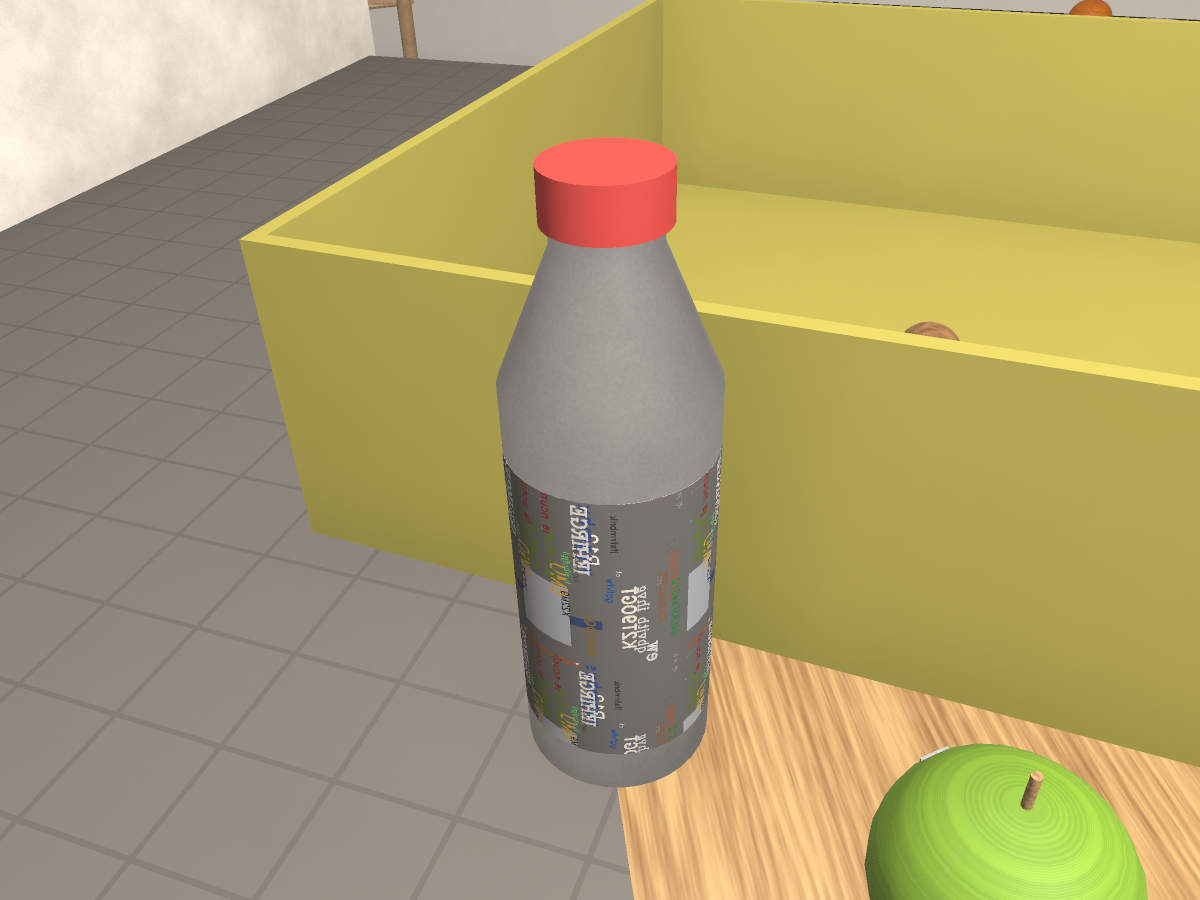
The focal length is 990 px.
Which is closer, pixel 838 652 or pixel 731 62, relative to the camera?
pixel 838 652

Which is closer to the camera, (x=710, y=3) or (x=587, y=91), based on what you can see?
(x=587, y=91)

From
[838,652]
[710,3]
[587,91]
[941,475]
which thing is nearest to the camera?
[941,475]

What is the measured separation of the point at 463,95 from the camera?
2.854ft

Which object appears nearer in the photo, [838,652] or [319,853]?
[319,853]

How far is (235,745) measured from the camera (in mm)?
299

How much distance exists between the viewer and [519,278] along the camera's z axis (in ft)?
0.929

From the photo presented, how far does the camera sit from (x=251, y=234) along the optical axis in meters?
0.315

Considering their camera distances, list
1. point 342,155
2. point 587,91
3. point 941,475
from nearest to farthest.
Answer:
point 941,475, point 587,91, point 342,155

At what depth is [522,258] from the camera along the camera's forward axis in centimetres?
49.3

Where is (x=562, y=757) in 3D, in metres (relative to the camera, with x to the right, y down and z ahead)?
(-0.011, 0.088, 0.283)

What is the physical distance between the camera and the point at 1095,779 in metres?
0.281

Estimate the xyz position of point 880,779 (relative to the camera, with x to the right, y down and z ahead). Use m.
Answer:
(0.080, 0.094, 0.282)

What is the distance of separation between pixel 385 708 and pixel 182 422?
0.207 m

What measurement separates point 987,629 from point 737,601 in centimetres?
7.5

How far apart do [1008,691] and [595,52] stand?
388 millimetres

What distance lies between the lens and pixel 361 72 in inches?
37.15

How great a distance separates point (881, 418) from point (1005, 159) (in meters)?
0.398

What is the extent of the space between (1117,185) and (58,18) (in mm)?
675

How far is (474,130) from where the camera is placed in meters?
0.424

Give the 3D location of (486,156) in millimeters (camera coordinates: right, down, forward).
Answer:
(-50, -130, 438)

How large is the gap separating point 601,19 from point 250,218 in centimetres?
342.7

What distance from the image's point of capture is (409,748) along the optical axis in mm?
296
